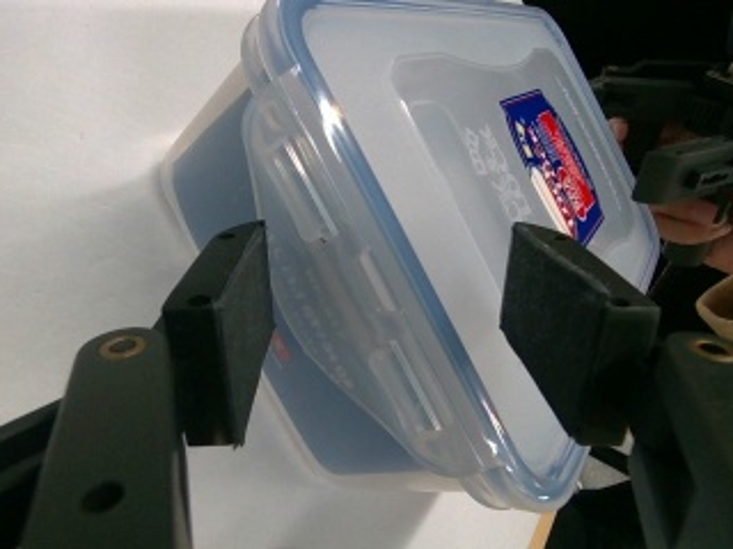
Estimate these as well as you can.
Would you say point [156, 67] sits under 10 centimetres away from the camera? No
Are the camera and point [21, 241] separated by more than 5.6 centimetres? Yes
Let me know the depth of point [564, 460]. Round it. 10 centimetres
Determine whether point [612, 364] or point [431, 124] is closer to the camera. Point [612, 364]
Quick check: how far is point [156, 67] from point [21, 241]? Round it. 7 centimetres
How much distance separates the camera from point [205, 74]? Round it. 17 centimetres
Estimate the camera's range to point [136, 184]. Round it. 14 centimetres
How far apart are point [564, 460] and point [205, 74] in real space, point to point? Round it. 16 centimetres
